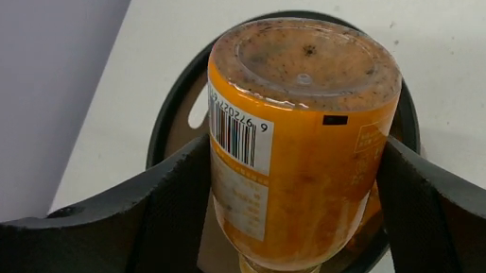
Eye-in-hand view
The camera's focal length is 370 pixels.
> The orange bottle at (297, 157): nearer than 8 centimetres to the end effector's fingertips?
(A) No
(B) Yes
(B) Yes
